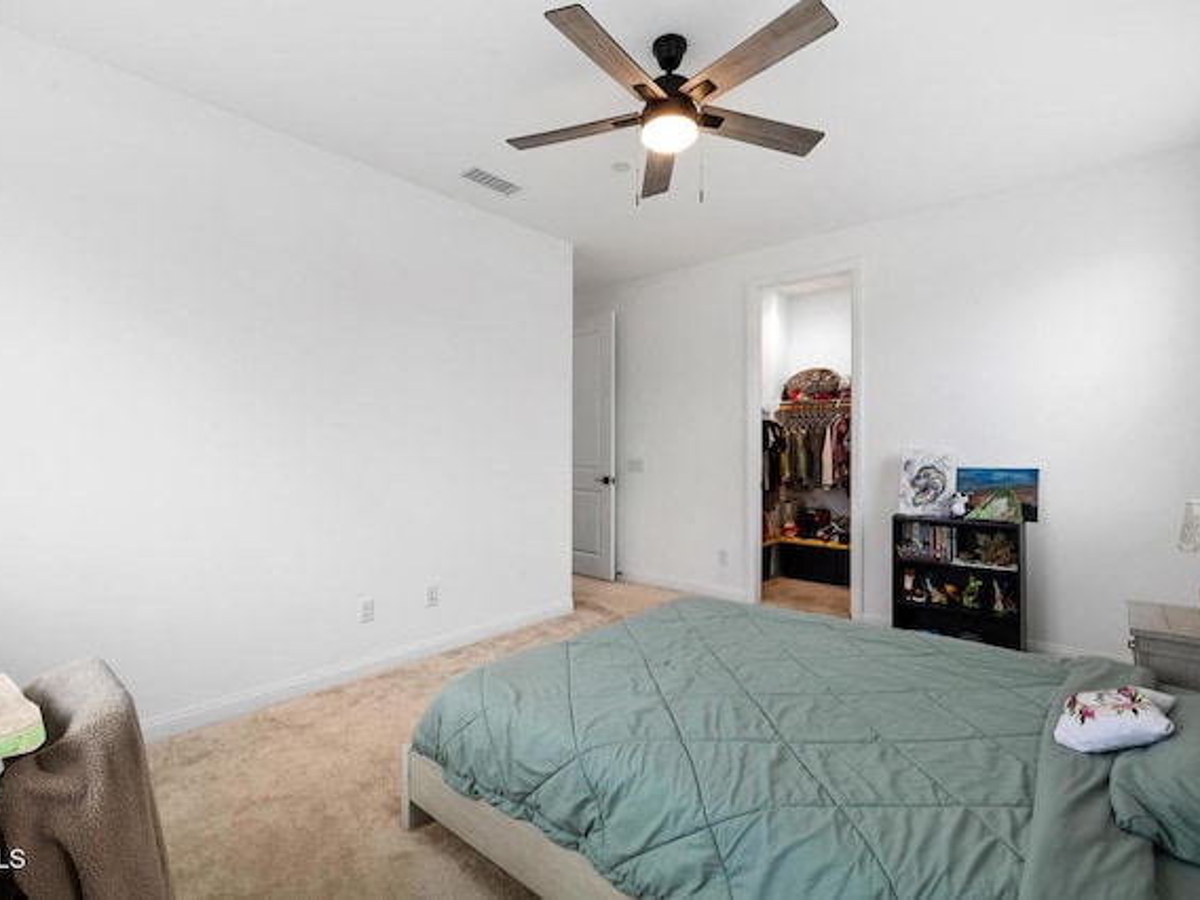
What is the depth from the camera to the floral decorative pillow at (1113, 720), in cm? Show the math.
Opposite edges: (1055, 723), (1173, 708)
True size across the line of sight ~ 24.9 cm
Size in pixels = sqrt((1173 - 1055)**2 + (723 - 708)**2) = 119 px
Focal length ~ 600 px
Distance = focal length * true size / size in pixels = 600 * 24.9 / 119 = 125.5 cm
